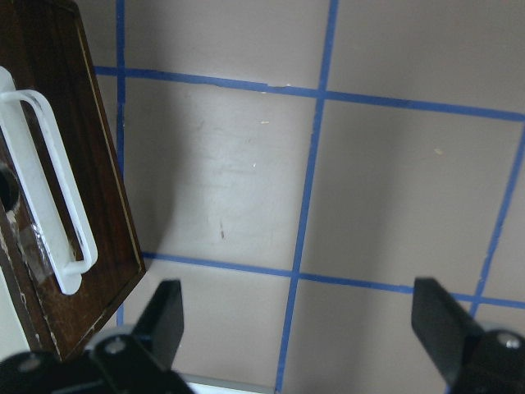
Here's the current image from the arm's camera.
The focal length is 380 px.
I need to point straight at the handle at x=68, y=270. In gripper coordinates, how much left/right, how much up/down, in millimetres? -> left 196 mm and down 66 mm
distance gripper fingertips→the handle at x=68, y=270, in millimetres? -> 268 mm
